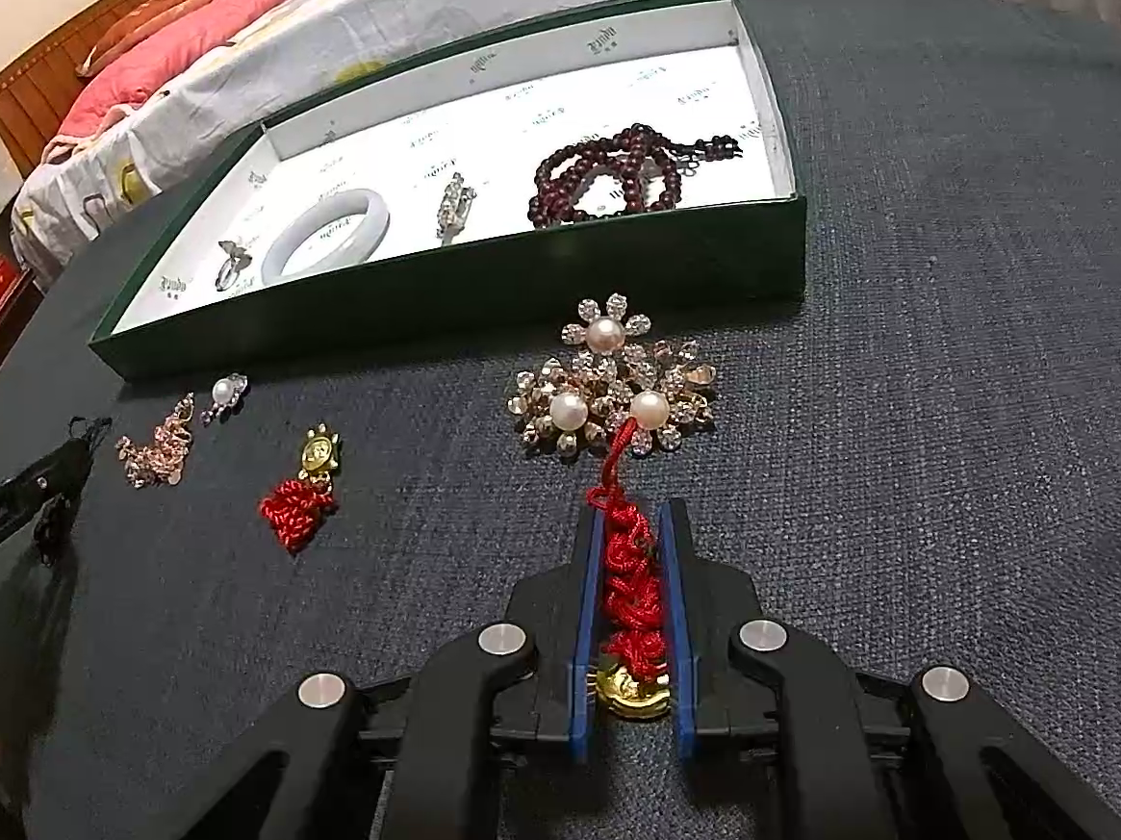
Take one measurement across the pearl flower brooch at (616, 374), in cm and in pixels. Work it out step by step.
Real span ≈ 5.4 cm
Edges: (516, 379), (716, 371)
Span in pixels = √((716 - 516)² + (379 - 371)²) = 200 px
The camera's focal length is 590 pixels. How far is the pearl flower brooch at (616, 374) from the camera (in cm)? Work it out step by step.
Distance from the camera = focal length · real span / span in pixels = 590 · 5.4 / 200 = 15.9 cm
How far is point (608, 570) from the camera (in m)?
0.109
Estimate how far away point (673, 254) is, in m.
0.152
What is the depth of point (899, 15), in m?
0.315
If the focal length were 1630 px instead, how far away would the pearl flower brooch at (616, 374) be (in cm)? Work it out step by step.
Distance from the camera = focal length · real span / span in pixels = 1630 · 5.4 / 200 = 44.0 cm
